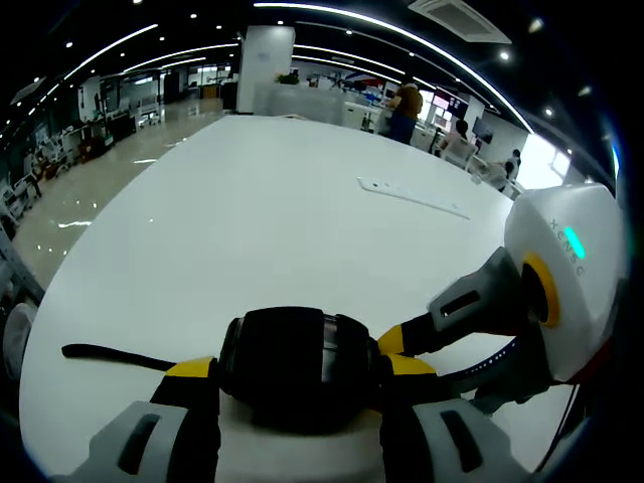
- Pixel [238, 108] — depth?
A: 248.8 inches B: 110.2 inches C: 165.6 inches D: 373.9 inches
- C
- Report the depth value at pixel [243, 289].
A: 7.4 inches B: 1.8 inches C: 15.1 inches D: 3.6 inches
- A
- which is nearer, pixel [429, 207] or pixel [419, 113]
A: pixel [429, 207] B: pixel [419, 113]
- A
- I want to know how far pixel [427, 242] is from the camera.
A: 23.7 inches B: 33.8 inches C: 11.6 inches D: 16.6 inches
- C
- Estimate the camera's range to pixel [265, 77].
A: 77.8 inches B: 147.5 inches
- B
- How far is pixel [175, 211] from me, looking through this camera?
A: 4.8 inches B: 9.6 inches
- B
